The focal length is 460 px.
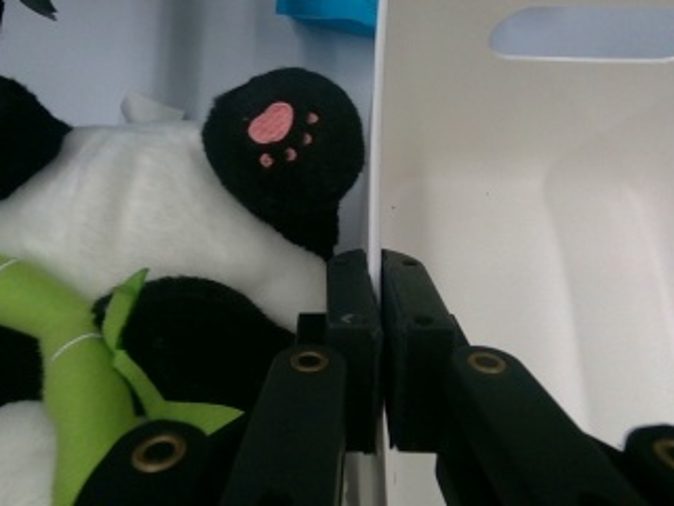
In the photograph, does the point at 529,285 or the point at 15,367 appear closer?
the point at 15,367

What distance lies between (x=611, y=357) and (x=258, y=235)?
18.6 cm

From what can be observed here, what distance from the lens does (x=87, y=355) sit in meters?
0.12

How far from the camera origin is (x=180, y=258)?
13.7cm

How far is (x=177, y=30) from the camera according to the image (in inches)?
11.29

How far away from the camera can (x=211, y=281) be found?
138 millimetres

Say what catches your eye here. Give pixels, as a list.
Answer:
- bin wall (382, 159)

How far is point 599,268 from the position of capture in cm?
24.0

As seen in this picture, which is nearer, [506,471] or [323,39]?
[506,471]

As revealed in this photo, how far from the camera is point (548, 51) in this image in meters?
0.29

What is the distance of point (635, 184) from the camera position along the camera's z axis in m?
0.25

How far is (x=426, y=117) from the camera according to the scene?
0.749 ft

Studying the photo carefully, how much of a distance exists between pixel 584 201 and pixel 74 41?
320 millimetres

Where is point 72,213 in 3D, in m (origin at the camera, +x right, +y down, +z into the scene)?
(-0.081, -0.012, 0.137)

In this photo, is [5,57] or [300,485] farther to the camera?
[5,57]

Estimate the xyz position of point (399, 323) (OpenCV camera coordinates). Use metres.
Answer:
(0.010, 0.012, 0.076)

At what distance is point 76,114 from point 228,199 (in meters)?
0.18

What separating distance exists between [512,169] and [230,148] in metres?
0.17
